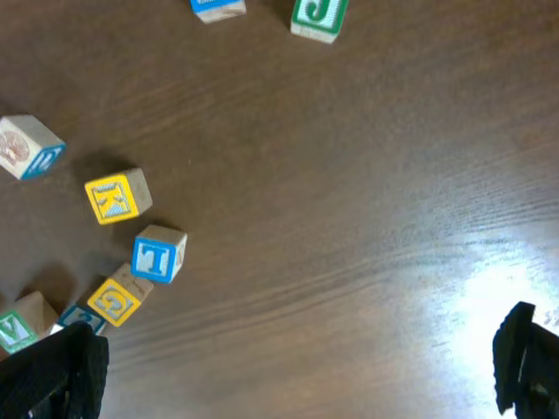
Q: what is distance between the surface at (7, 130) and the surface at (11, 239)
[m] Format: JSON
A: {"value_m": 0.101}
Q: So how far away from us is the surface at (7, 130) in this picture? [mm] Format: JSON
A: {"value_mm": 249}
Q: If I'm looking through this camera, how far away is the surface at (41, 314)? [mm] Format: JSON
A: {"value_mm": 306}
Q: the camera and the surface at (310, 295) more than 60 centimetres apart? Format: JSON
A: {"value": false}
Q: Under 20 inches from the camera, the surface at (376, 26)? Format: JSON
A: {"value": true}
